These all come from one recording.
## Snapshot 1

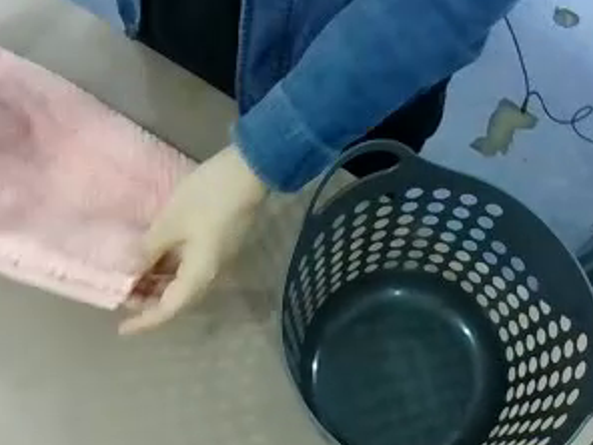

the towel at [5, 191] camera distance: 66.6 cm
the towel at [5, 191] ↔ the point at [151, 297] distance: 19.7 cm
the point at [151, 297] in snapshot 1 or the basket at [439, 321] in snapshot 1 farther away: the basket at [439, 321] in snapshot 1
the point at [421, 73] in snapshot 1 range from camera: 53.9 cm
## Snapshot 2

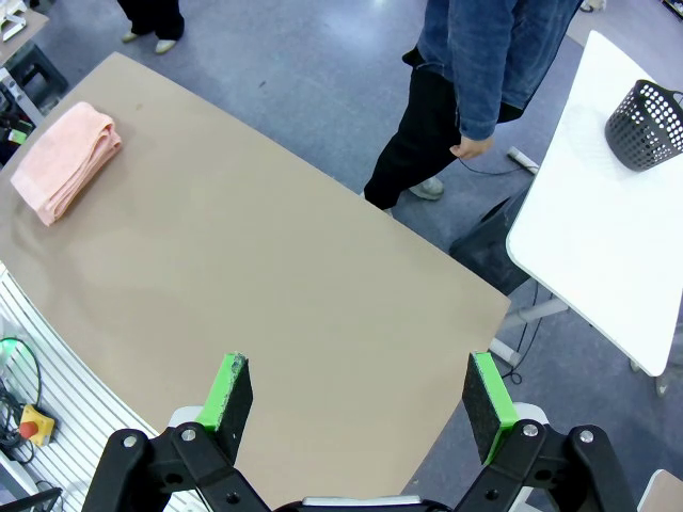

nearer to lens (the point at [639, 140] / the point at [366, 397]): the point at [366, 397]
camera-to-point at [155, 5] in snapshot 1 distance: 74.7 cm
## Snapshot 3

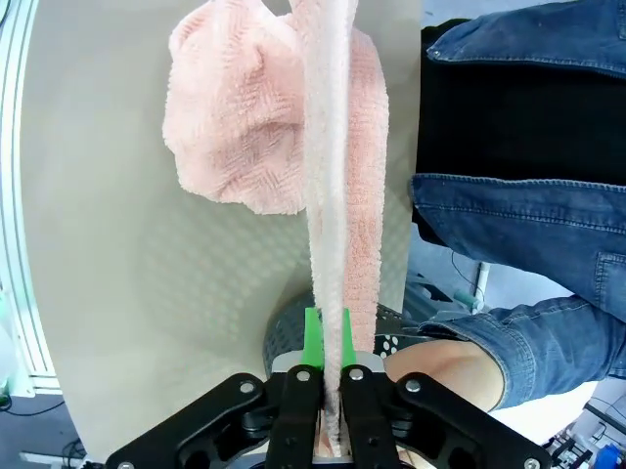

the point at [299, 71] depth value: 36.6 cm
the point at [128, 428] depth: 48.9 cm
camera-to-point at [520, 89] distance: 33.8 cm
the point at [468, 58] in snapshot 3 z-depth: 38.8 cm
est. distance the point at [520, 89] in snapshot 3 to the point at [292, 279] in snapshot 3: 40.7 cm
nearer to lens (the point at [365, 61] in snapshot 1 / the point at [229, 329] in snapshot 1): the point at [365, 61] in snapshot 1
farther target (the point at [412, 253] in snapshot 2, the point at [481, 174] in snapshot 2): the point at [481, 174] in snapshot 2
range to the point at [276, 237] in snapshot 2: 72.9 cm
